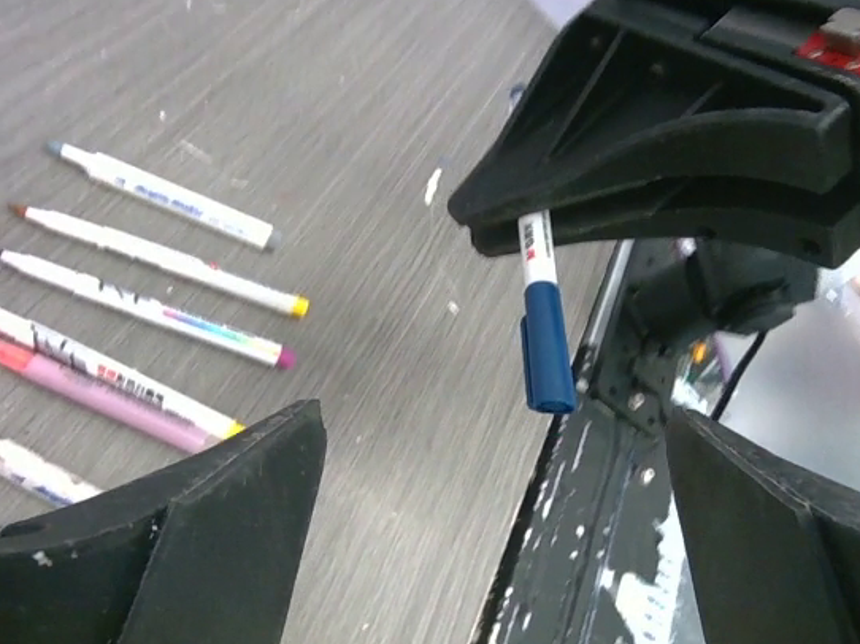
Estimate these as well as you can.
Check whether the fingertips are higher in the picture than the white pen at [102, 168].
no
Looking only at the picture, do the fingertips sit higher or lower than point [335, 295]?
lower
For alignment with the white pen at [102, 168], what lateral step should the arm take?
19.3 centimetres left
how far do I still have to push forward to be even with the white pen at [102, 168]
~17.3 centimetres
